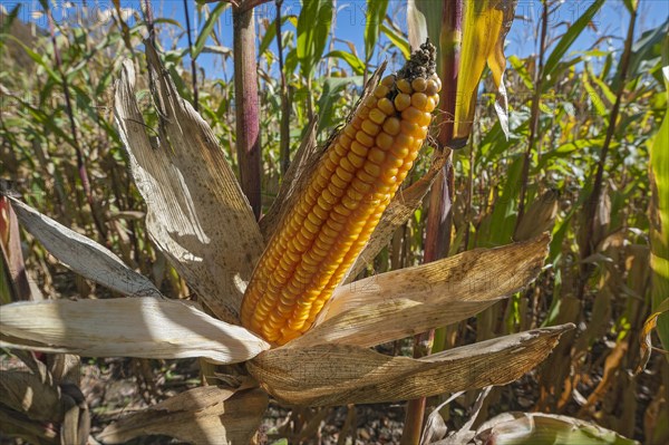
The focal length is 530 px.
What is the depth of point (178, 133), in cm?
35.4
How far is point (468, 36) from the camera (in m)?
0.315
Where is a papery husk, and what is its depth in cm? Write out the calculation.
Position in the image: (396, 373)
Opposite edges: (260, 381), (572, 328)
Apparent size = √((572 − 260)² + (381 − 328)²) = 316 px
Real size ≈ 16.9 cm
Distance from the camera = focal length × real size ÷ apparent size = 530 × 16.9 ÷ 316 = 28.3 cm
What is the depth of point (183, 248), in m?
0.357
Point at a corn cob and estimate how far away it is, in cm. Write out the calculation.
Position in the image: (341, 203)
Opposite edges: (261, 335), (433, 47)
Apparent size = √((433 − 261)² + (335 − 47)²) = 335 px
Real size ≈ 18.6 cm
Distance from the camera = focal length × real size ÷ apparent size = 530 × 18.6 ÷ 335 = 29.4 cm
